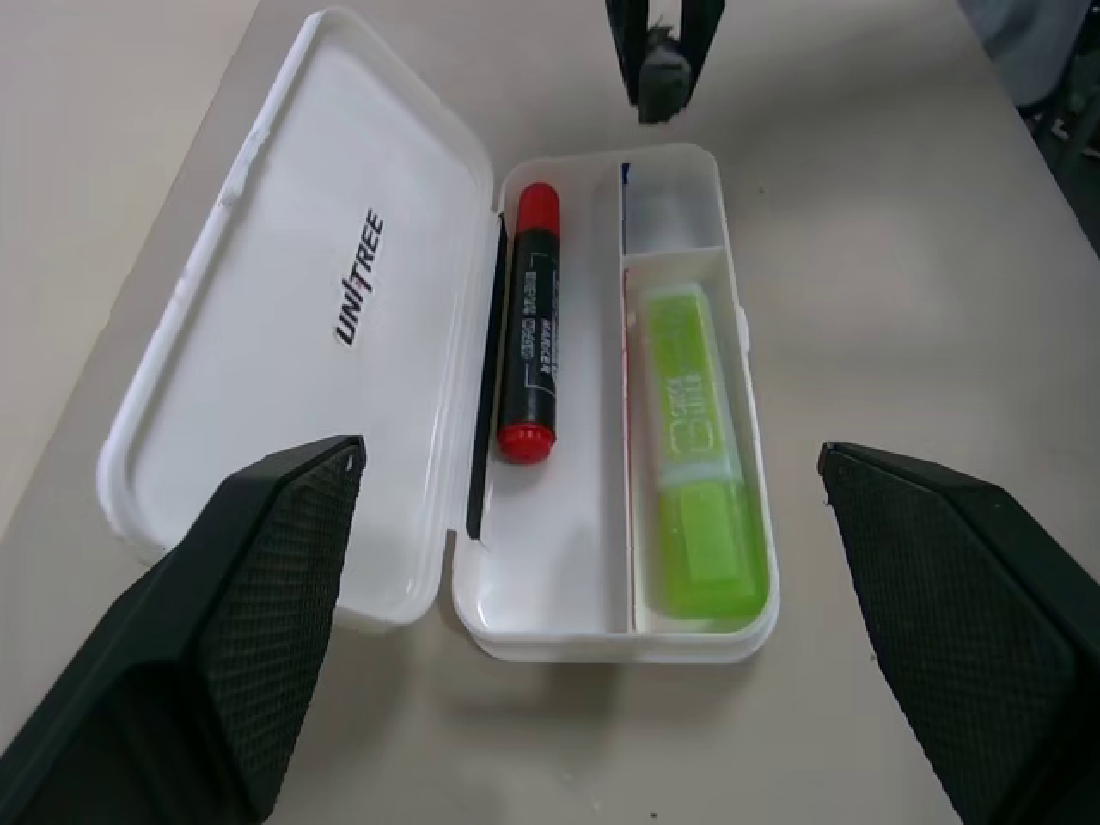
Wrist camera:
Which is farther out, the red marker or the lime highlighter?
The red marker
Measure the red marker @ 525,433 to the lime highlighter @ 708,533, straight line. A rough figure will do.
6 cm
